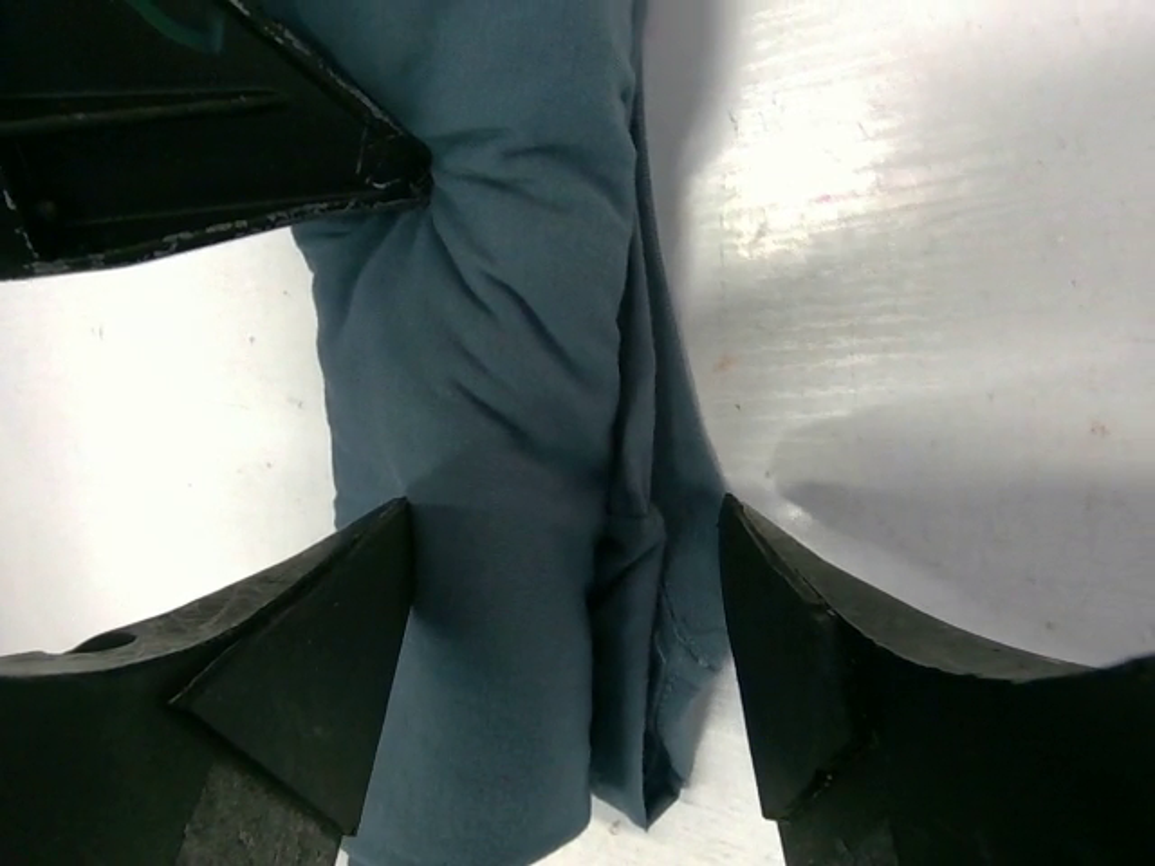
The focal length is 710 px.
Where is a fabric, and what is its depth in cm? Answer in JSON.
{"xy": [508, 379], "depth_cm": 14.9}
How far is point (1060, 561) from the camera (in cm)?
13.6
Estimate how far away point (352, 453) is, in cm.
17.5
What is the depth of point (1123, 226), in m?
0.121
